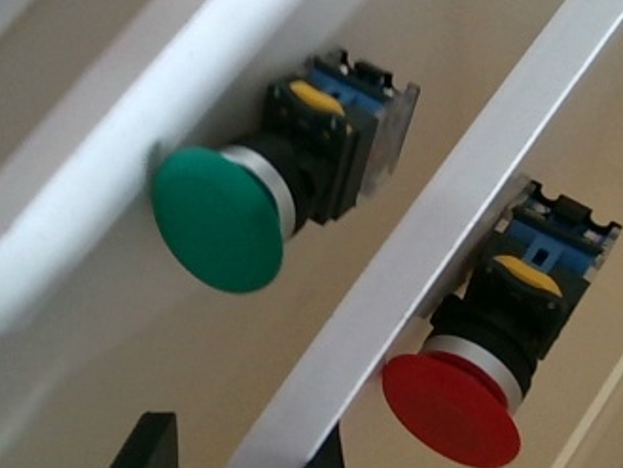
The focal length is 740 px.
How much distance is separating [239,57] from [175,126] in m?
0.02

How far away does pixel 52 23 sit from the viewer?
0.19 meters

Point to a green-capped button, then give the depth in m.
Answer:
(214, 218), 0.172 m

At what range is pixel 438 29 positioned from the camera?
23.6cm

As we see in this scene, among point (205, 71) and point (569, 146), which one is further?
point (569, 146)

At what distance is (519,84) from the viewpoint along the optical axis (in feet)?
0.51

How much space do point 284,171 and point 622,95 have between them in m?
0.14

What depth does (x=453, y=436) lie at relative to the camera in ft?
0.61

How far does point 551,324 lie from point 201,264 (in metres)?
0.09

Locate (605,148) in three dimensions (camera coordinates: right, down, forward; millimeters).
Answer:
(111, -33, 281)

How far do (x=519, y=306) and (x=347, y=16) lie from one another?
8.6 centimetres

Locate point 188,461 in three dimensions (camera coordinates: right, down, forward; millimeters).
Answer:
(-43, 78, 258)

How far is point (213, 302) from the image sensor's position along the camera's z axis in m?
0.22

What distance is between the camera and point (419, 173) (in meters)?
0.27

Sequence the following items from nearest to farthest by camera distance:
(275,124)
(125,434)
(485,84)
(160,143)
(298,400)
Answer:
(298,400)
(160,143)
(275,124)
(125,434)
(485,84)

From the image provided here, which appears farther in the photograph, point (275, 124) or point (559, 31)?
point (275, 124)

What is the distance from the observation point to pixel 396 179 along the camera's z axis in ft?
0.86

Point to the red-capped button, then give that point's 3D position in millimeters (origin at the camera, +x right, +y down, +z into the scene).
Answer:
(451, 408), at (33, 41, 179)

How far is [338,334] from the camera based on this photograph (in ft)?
0.48
